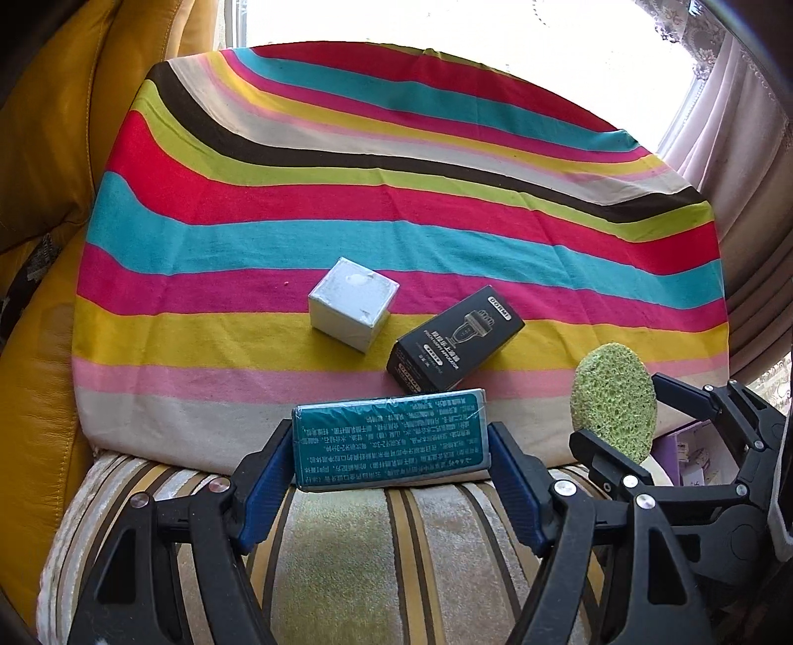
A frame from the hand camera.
Relative to the sponge, is the small white box @ column 348, row 305 on the left or the right in the image?
A) right B) left
B)
Pretend the robot grabs the black box @ column 433, row 356 and brings it to the sponge. Does the gripper carry it left or right in the frame?
A) right B) left
A)
Taking the black box @ column 433, row 356 as the reference point, is the rainbow-striped cloth @ column 254, row 166 to the right or to the left in the picture?
A) left B) right
A)
Which is it for the rainbow-striped cloth @ column 254, row 166 to reach the teal box @ column 378, row 442: farther from the camera, or closer to it?
A) farther B) closer
B)
To reach the rainbow-striped cloth @ column 254, row 166, does the teal box @ column 378, row 442 need to go left or right, judging by the image?
A) right B) left
B)
depth relative to the camera, the rainbow-striped cloth @ column 254, row 166 vs the black box @ column 433, row 356: farther or closer?
A) closer B) farther
B)
